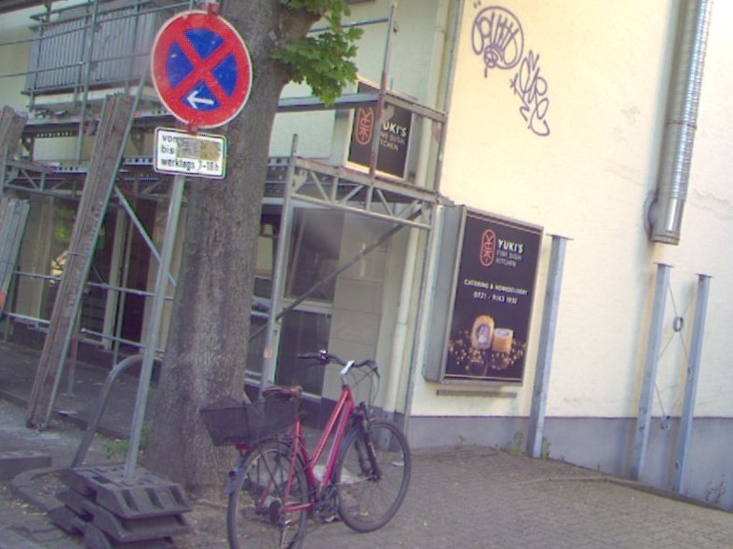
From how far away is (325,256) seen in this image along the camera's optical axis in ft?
32.8

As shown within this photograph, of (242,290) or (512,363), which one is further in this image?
(512,363)

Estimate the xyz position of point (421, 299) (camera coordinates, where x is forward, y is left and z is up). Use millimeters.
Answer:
(8744, -534, -228)

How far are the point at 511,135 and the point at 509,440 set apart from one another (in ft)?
10.1

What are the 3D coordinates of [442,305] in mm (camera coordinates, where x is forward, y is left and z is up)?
(8663, -734, -279)

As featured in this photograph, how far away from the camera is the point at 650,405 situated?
432 inches

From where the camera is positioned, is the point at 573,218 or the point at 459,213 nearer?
the point at 459,213

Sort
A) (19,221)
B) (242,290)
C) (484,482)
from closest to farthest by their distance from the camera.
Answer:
(242,290)
(484,482)
(19,221)

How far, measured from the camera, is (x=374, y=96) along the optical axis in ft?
27.9

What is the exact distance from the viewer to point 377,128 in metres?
7.54

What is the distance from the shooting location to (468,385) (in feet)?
28.7

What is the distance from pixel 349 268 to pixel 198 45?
150 inches

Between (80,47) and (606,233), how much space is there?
7.04m

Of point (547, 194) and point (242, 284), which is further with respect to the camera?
point (547, 194)

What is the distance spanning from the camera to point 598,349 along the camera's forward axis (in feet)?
34.8

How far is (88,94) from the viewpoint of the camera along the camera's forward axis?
39.3 ft

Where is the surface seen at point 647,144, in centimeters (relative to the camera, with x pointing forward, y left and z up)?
(1094, -344, 155)

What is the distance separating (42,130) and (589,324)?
768cm

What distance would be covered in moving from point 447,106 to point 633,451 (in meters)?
5.48

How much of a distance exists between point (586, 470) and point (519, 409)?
37.7 inches

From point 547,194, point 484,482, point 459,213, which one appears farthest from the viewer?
point 547,194

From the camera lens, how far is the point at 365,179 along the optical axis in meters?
8.83

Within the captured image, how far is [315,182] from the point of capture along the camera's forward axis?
807 centimetres
